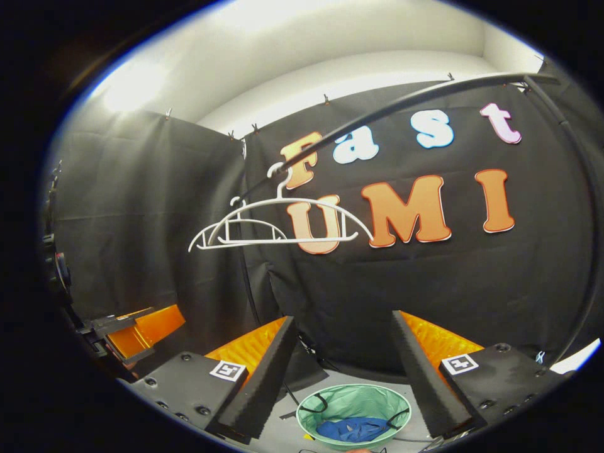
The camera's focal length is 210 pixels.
**Okay, the spot at pixel 316,83 versus the spot at pixel 189,117: which one's closer to the camera?**
The spot at pixel 316,83 is in front.

**Camera-to-spot at pixel 320,314 range? Roughly is fine.**
Its depth is about 109 centimeters.

**which of the spot at pixel 282,183 and the spot at pixel 370,228 does the camera see from farther away**
The spot at pixel 370,228, it's more distant.

**which is nearer, the spot at pixel 506,195 or the spot at pixel 216,264**
That's the spot at pixel 506,195.

**Work out how far the spot at pixel 316,83 is from the spot at pixel 216,264. Roughly is fine.**
It's about 183 centimeters.

**How far are the spot at pixel 506,195 and the spot at pixel 189,117 from each other? Roughly is fine.**
Approximately 297 centimeters.

